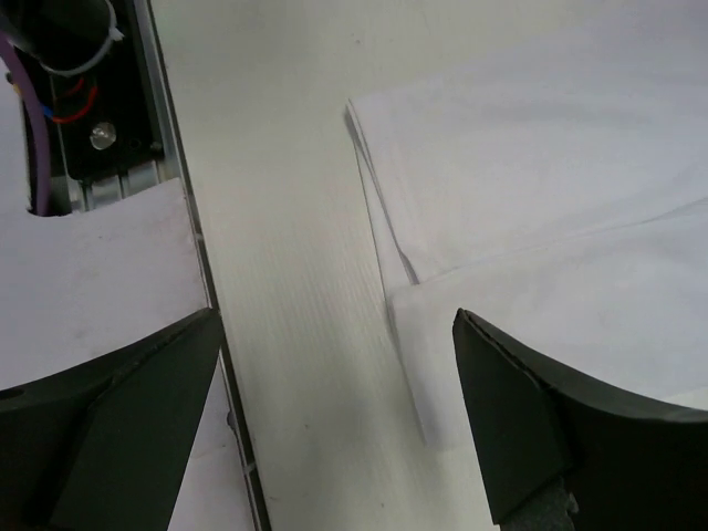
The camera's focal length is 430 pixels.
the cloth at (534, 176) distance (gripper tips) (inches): 6
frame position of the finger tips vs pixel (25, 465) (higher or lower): higher
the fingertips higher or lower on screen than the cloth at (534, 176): lower
